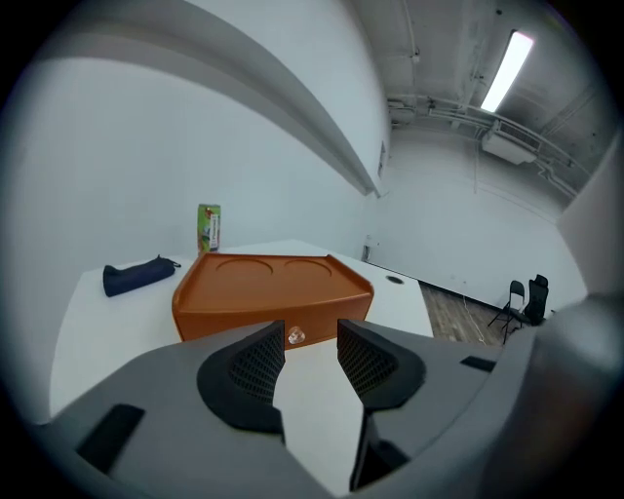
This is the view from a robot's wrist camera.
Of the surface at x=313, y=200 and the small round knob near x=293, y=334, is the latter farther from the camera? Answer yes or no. No.
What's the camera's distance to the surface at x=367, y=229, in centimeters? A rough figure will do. 264
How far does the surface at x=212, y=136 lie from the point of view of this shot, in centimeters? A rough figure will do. 38
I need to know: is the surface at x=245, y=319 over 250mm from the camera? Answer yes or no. No.
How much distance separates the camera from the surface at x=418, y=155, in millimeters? 2171
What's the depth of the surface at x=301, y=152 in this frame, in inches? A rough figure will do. 31
